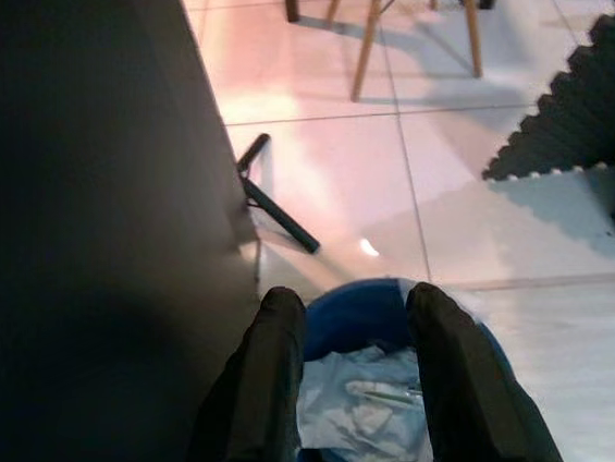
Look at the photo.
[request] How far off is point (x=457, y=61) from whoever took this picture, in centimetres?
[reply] It's roughly 115.7 centimetres from the lens.
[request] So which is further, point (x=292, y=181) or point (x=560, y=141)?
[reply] That's point (x=292, y=181).
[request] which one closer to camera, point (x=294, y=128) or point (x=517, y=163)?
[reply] The nearer one is point (x=517, y=163).
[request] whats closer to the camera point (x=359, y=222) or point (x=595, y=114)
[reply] That's point (x=595, y=114).
